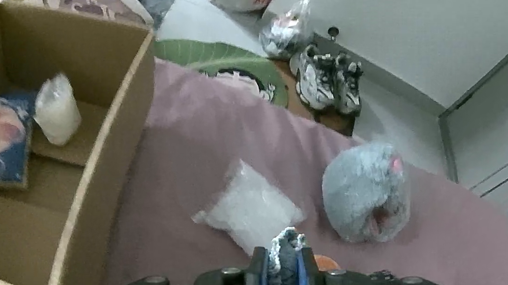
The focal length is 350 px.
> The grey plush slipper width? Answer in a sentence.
The width across the grey plush slipper works out to 0.079 m.
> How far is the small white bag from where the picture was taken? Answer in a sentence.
The small white bag appears at a camera distance of 0.211 m.
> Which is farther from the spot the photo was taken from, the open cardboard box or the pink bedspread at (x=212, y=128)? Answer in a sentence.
Checking the open cardboard box against the pink bedspread, the farther from the camera turns out to be the pink bedspread.
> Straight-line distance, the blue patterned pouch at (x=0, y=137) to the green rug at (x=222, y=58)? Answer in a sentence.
The 3D distance between the blue patterned pouch and the green rug comes to 0.902 m.
